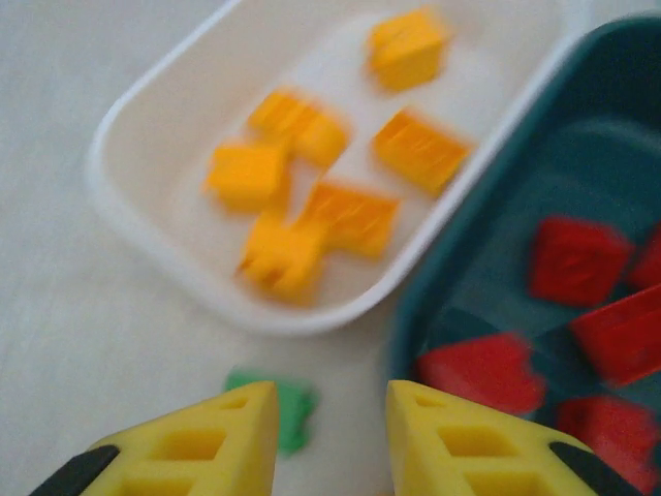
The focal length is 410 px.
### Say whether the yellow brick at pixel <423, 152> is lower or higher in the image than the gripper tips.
higher

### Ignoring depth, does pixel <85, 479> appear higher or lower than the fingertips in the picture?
lower

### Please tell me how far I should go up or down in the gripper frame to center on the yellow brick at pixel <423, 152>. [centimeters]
up by 2.1

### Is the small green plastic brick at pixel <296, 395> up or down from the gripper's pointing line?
down

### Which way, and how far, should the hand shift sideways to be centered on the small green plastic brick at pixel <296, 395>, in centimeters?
left by 1.5

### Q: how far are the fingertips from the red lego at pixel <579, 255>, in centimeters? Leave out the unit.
15.9

